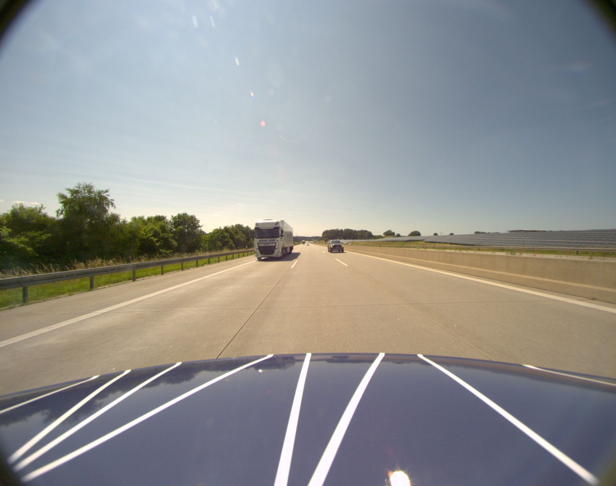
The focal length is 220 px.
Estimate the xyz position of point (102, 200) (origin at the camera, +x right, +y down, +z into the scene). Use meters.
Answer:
(-25.77, -5.54, 26.90)

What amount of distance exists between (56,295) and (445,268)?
16006 millimetres

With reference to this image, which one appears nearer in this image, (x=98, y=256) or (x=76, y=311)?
(x=76, y=311)

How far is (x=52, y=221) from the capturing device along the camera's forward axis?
24.9 meters

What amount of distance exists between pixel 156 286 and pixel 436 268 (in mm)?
13266

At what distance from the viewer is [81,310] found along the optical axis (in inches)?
234

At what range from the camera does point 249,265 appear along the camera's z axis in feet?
55.2

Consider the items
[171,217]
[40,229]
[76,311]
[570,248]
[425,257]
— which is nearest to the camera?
[76,311]

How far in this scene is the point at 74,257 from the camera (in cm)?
2440

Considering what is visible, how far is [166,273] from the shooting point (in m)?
14.1

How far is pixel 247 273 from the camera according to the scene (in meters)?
12.3

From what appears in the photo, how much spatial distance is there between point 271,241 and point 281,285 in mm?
12157

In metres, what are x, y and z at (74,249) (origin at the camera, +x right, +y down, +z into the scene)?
(-27.03, 0.41, 24.88)

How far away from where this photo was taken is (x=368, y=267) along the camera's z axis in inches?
530

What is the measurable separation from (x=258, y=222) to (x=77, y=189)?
24.1 m

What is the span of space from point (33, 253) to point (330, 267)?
30.1 m

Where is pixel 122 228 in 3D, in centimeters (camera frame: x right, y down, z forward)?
(-2455, -220, 2837)

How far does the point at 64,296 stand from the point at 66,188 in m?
28.2

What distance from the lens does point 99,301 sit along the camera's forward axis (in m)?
6.92

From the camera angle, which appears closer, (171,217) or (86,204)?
(86,204)

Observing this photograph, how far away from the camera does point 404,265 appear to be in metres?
13.5

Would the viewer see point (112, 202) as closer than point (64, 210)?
No

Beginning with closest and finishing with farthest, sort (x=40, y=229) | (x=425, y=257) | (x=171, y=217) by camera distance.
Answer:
(x=425, y=257) → (x=40, y=229) → (x=171, y=217)
